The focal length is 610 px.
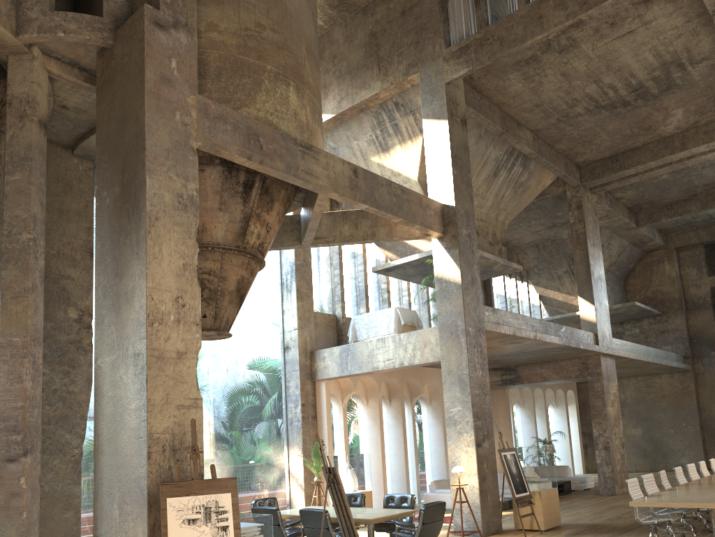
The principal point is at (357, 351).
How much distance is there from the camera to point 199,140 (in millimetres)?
7824

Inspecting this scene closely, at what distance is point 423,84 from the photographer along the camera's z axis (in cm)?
1263

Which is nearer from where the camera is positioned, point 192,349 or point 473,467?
point 192,349

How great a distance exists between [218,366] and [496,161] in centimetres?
4337

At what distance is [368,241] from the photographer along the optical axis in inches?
476

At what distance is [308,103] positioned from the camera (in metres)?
9.78

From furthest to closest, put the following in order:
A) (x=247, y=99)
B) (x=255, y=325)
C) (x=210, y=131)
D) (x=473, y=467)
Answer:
(x=255, y=325)
(x=473, y=467)
(x=247, y=99)
(x=210, y=131)

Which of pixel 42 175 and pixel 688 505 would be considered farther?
pixel 688 505

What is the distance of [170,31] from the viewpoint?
6.64 meters

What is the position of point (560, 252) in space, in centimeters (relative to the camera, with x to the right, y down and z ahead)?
(762, -371, 2305)

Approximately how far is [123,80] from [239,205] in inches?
116

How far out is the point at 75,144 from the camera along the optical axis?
360 inches

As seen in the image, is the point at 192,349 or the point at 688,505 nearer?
the point at 192,349

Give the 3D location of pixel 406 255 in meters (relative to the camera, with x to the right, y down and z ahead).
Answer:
(1.25, -2.47, 15.84)

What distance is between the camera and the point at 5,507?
620 cm

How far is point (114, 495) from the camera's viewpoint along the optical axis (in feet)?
20.1

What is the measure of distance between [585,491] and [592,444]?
28.7 feet

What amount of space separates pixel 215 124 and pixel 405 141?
700 cm

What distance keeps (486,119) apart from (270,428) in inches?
1723

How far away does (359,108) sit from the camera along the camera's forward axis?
46.2ft

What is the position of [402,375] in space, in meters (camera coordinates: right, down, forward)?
(1.24, 0.67, 16.94)

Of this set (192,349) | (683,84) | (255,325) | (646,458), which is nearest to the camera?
(192,349)

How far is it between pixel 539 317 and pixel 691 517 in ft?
47.4
